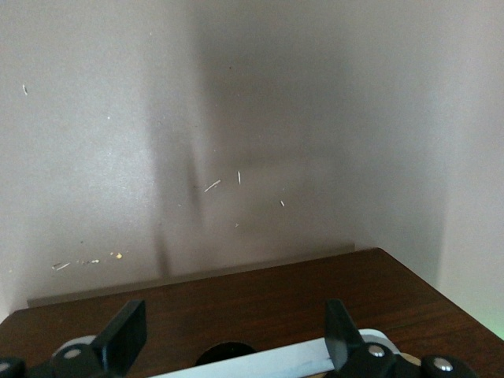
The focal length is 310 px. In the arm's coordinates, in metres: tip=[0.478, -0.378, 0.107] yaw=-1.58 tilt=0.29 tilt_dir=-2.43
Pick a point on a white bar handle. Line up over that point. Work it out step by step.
White bar handle: pixel (260, 364)
Going straight down, the gripper lands at: (218, 224)
Error right in the image: about 0.009 m
Error up in the image: about -0.023 m
Image right, in the arm's axes = (cos(yaw), sin(yaw)) = (cos(-1.58), sin(-1.58)) = (-0.009, -1.000)
Image up, in the arm's axes = (-sin(yaw), cos(yaw)) = (1.000, -0.009)
Move = error right * image right + error up * image up = 0.009 * (-0.009, -1.000) + (-0.023) * (1.000, -0.009) = (-0.023, -0.009) m
New position = tip + move = (0.478, -0.378) + (-0.023, -0.009) = (0.455, -0.387) m
Distance to move = sqrt((-0.023)^2 + (-0.009)^2) = 0.025 m
Lined up already (within 0.02 m)? 0.025 >= 0.02, so no
